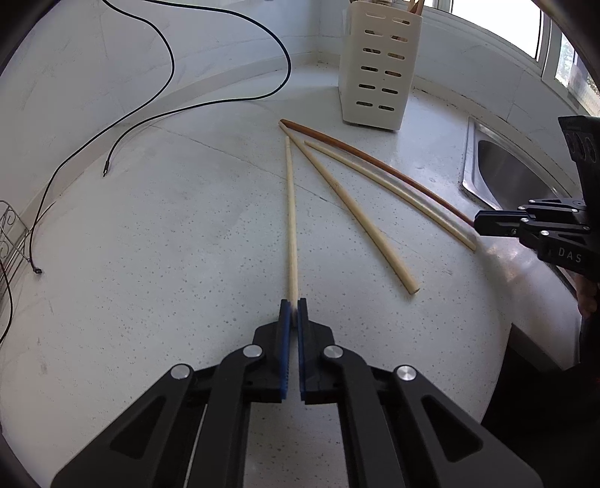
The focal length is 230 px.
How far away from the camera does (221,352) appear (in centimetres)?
11.6

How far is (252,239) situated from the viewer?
0.520ft

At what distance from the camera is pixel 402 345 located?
11.7 centimetres

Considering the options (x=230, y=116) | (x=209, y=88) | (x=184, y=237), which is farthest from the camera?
(x=209, y=88)

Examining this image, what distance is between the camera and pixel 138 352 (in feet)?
0.366

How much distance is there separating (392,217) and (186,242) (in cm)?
16.0

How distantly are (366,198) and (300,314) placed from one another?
11.9 cm

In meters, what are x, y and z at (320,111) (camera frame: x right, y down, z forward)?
(0.034, -0.200, 0.284)

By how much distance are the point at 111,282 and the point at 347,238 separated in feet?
0.611

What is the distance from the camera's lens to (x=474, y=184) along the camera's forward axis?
21.7 cm

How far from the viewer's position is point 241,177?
197 mm

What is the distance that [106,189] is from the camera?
0.204m

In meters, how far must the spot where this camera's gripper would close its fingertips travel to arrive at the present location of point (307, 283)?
0.020

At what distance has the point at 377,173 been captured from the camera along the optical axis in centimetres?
20.2

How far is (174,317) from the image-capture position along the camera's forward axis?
12.6cm

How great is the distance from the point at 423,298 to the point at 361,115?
22.6cm

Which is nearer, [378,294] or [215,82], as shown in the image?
[378,294]

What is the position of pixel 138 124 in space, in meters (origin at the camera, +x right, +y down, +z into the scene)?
(-0.273, -0.220, 0.283)

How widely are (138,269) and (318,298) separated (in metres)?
0.134

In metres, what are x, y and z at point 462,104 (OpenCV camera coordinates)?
(0.430, -0.381, 0.387)

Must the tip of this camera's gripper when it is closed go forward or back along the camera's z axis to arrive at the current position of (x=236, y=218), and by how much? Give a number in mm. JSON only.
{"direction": "forward", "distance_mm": 39}

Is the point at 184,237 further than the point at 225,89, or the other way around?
the point at 225,89

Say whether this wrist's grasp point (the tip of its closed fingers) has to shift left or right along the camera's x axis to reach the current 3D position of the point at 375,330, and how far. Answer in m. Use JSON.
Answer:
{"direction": "right", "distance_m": 0.046}

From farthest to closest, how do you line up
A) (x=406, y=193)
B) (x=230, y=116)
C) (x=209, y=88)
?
(x=209, y=88), (x=230, y=116), (x=406, y=193)

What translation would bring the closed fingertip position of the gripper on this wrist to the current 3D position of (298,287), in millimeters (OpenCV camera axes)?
(1, -13, 8)

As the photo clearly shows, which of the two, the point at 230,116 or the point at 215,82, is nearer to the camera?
the point at 230,116

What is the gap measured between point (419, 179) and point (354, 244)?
116 mm
